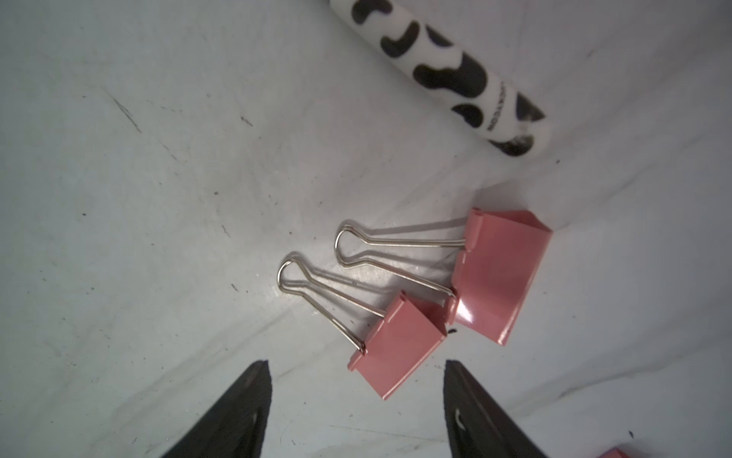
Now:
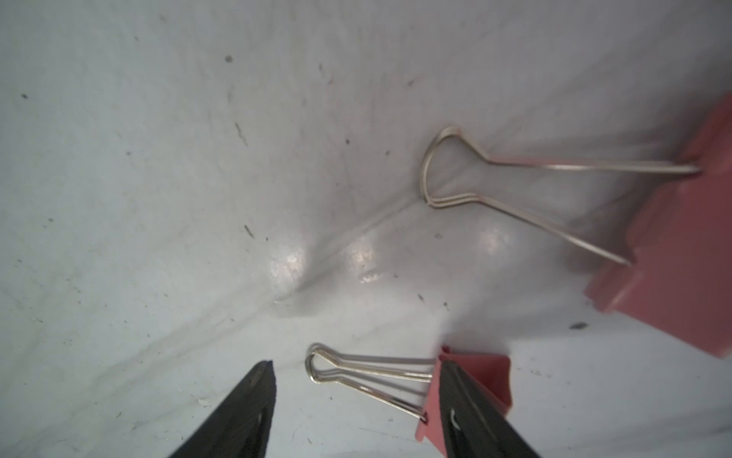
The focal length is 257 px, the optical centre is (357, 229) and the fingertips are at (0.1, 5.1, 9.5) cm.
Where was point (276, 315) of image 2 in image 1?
[257, 343]
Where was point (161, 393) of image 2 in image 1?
[171, 415]
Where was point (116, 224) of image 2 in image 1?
[142, 289]
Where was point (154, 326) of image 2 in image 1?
[167, 360]
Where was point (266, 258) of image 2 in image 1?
[247, 304]
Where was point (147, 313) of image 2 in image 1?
[162, 350]
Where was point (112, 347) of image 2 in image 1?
[132, 380]
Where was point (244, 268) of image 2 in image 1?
[233, 311]
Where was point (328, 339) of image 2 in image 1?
[296, 357]
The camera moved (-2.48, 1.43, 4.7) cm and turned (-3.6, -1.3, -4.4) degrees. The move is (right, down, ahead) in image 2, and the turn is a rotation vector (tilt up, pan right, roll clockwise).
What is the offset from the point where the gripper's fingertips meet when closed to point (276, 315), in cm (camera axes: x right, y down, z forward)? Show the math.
Match in image 1: (257, 343)
Lens distortion: small, but non-square pixels can throw off triangulation
Estimated depth ≈ 10.5 cm
Right of the camera ≈ -3.3 cm
Down from the camera ≈ 3.3 cm
From the fingertips = (right, down, depth) - fingertips = (-3.3, 3.3, 10.5) - (0.1, 5.1, 9.5) = (-3.4, -1.8, 1.0) cm
Is that point where the fingertips would close? no
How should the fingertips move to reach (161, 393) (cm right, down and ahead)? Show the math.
Match in image 1: (171, 415)
Lens distortion: small, but non-square pixels can throw off triangulation
Estimated depth ≈ 15.4 cm
Right of the camera ≈ -11.8 cm
Down from the camera ≈ 9.2 cm
From the fingertips = (right, down, depth) - fingertips = (-11.8, 9.2, 15.4) - (0.1, 5.1, 9.5) = (-11.9, 4.1, 5.9) cm
Is that point where the fingertips would close? no
